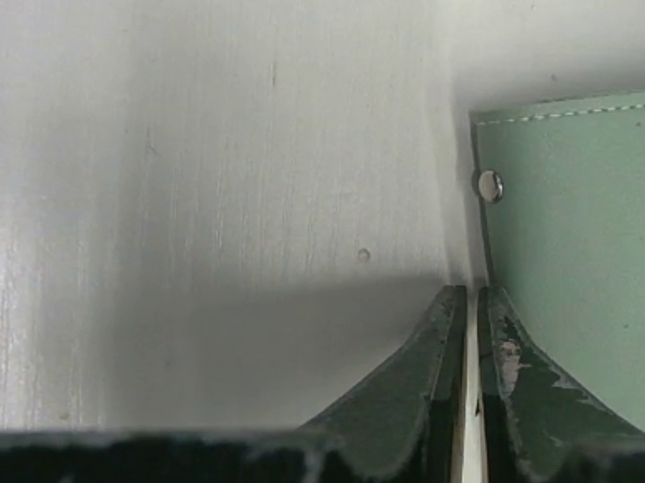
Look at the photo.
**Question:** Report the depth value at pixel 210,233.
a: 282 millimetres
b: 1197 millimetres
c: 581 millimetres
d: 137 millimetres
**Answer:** d

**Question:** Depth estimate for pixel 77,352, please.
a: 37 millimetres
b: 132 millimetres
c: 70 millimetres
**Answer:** b

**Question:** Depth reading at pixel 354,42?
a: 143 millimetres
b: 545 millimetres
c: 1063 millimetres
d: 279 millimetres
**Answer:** a

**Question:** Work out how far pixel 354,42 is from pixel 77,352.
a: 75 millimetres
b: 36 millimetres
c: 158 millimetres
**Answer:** a

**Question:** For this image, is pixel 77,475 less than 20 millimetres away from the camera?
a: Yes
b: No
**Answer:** b

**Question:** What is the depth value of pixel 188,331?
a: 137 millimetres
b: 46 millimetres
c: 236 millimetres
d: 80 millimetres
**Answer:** a

